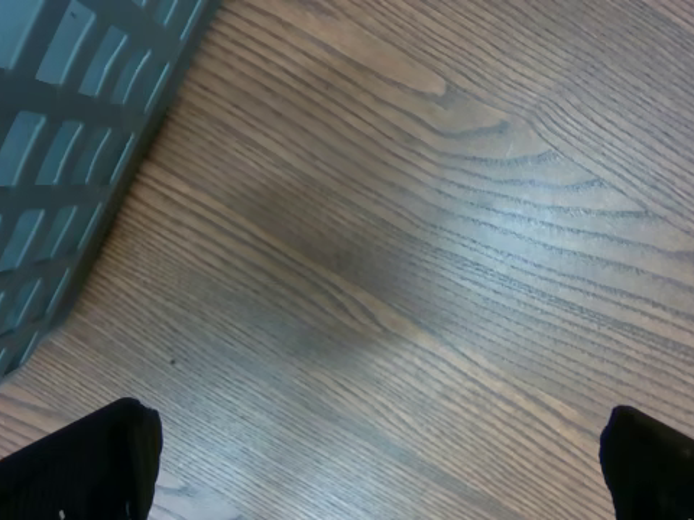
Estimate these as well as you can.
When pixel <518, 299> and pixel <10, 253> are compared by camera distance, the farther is pixel <518, 299>.
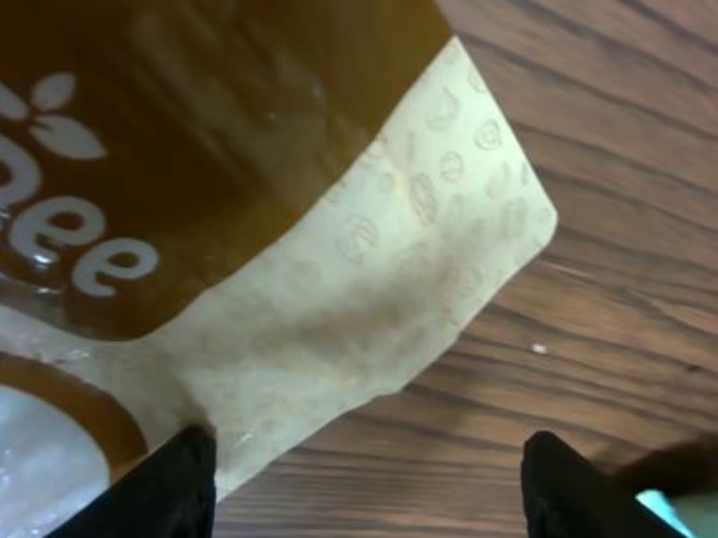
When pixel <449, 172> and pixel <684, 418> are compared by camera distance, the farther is pixel <684, 418>.
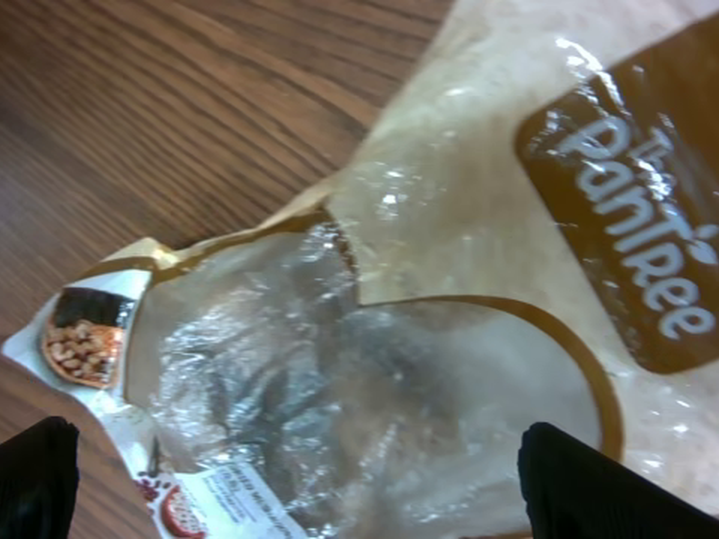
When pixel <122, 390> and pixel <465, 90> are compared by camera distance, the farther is pixel <122, 390>.
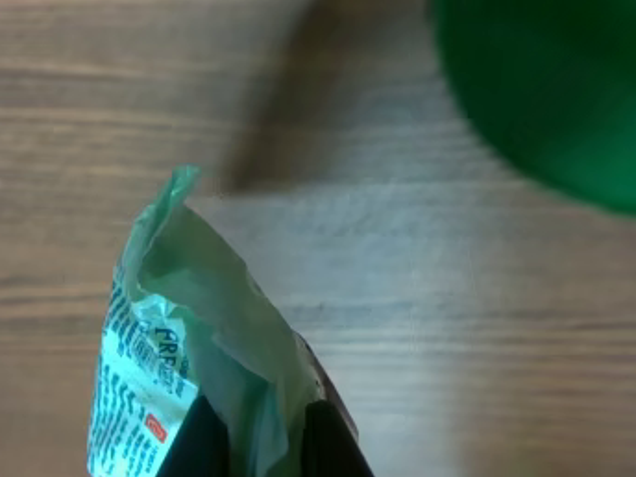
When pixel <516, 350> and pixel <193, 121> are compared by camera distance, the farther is pixel <516, 350>.
